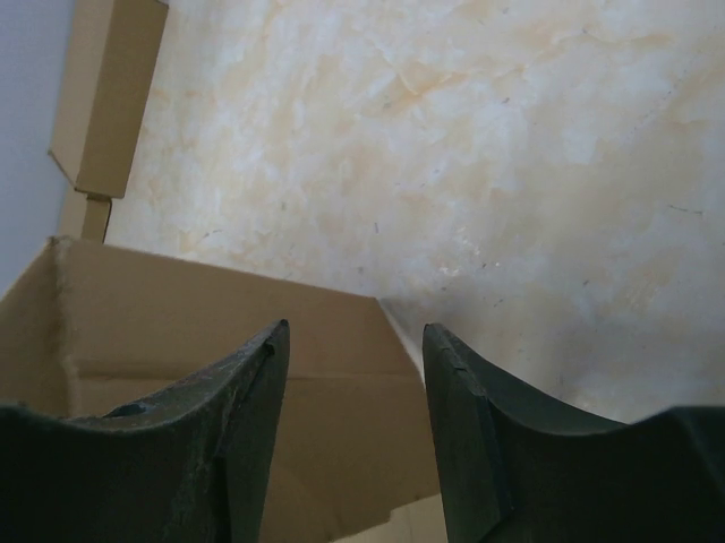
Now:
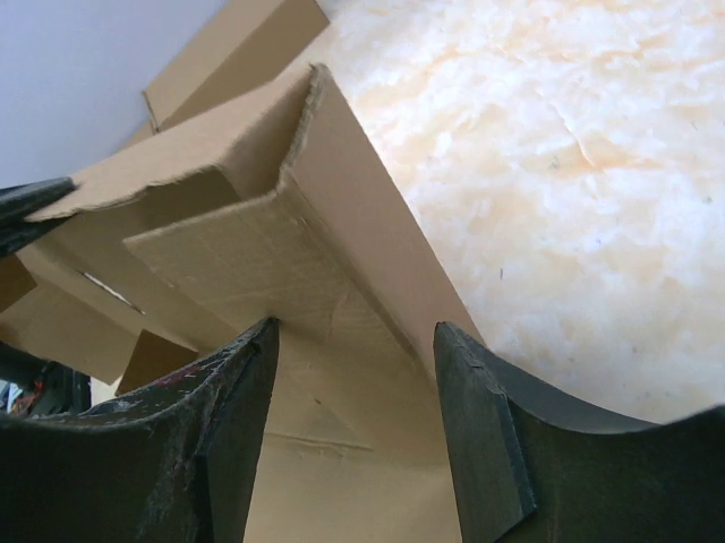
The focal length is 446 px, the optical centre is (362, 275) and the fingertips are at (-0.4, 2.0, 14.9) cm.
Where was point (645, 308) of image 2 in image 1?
[483, 224]
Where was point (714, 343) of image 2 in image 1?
[536, 239]
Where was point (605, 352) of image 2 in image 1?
[465, 274]
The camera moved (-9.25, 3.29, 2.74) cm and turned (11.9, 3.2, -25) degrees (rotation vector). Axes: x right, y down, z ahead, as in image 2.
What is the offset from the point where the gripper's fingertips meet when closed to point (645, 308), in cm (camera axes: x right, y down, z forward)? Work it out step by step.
In image 1: (483, 224)
Lens distortion: small
Corrected for the turn = (483, 224) rotated by (-11.9, -3.2, 25) degrees = (449, 365)
Parallax in x = 449 − 645 = -196 px
Pixels from centre = 449 − 362 = 87 px
Depth = (focal length × move right − pixels from centre × move ahead) ÷ parallax = (446 × (-9.25) − 87 × 2.74) ÷ (-196) = (-4125.5 − 238.38) ÷ (-196) = -4363.88 ÷ (-196) = 22.3 cm
Right of the camera ≈ 14.3 cm
Down from the camera ≈ 1.7 cm
From the fingertips = (right, down, depth) − fingertips = (14.3, 1.7, 22.3) − (-0.4, 2.0, 14.9) = (14.7, -0.3, 7.4) cm
Between the fingers? no
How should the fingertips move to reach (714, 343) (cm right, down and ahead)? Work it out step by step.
In image 1: (536, 239)
Lens distortion: small
Corrected for the turn = (536, 239) rotated by (-11.9, -3.2, 25) degrees = (491, 401)
Parallax in x = 491 − 714 = -223 px
Pixels from centre = 491 − 362 = 129 px
Depth = (focal length × move right − pixels from centre × move ahead) ÷ parallax = (446 × (-9.25) − 129 × 2.74) ÷ (-223) = (-4125.5 − 353.46) ÷ (-223) = -4478.96 ÷ (-223) = 20.1 cm
Right of the camera ≈ 16.1 cm
Down from the camera ≈ 3.1 cm
From the fingertips = (right, down, depth) − fingertips = (16.1, 3.1, 20.1) − (-0.4, 2.0, 14.9) = (16.5, 1.1, 5.2) cm
Between the fingers? no
